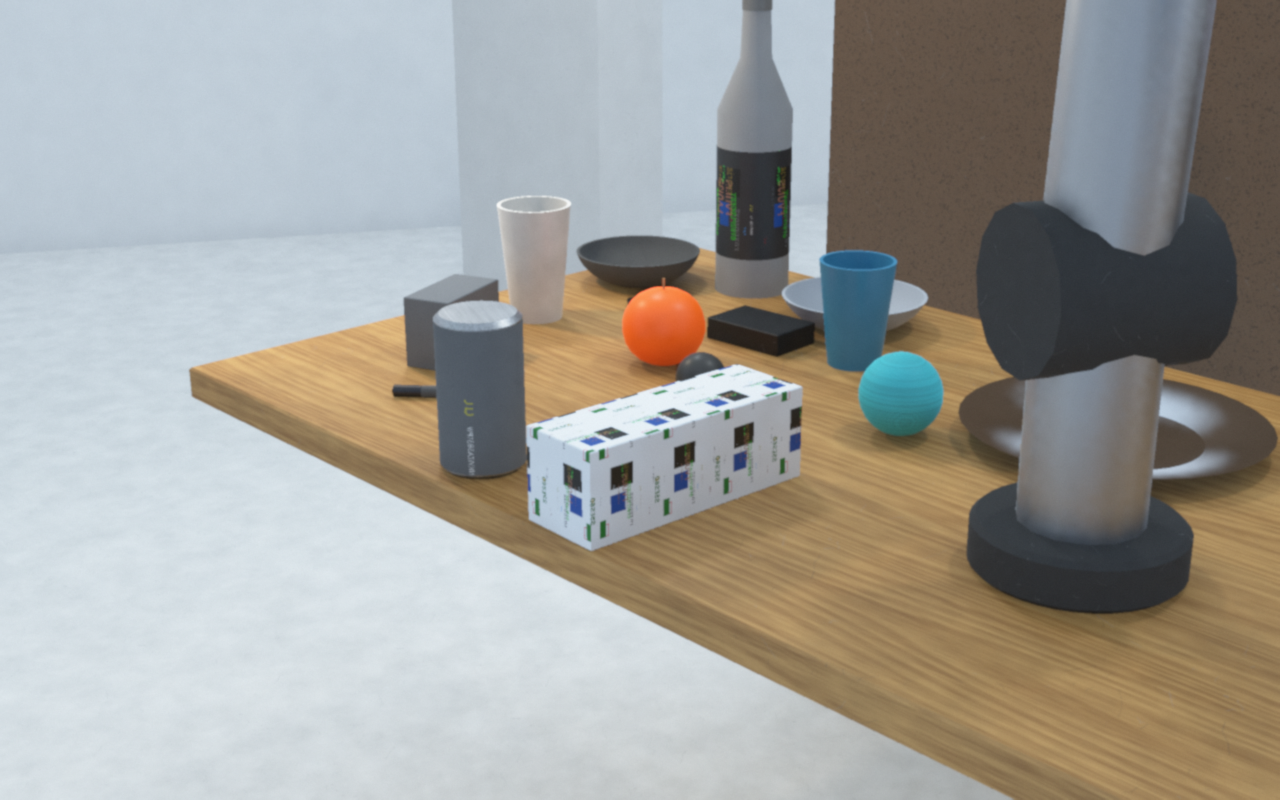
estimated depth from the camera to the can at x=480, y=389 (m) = 1.205
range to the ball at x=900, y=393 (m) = 1.276
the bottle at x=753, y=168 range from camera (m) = 1.636
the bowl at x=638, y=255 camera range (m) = 1.788
